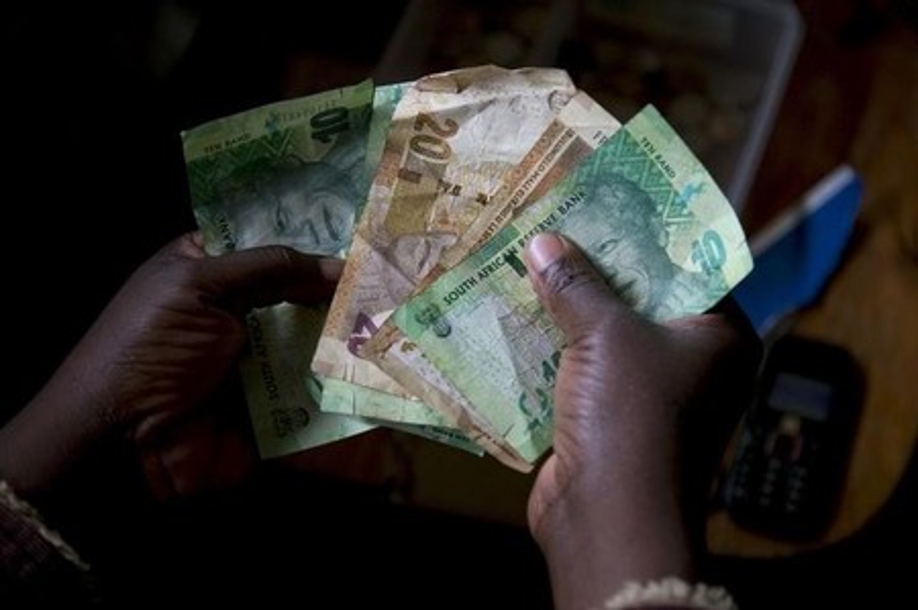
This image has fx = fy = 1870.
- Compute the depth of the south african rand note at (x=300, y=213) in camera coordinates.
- 28in
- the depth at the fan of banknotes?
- 28in
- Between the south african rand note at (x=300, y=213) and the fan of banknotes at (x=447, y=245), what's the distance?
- 2in
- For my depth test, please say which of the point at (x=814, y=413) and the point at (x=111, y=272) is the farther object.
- the point at (x=111, y=272)
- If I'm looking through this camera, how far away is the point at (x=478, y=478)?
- 31in
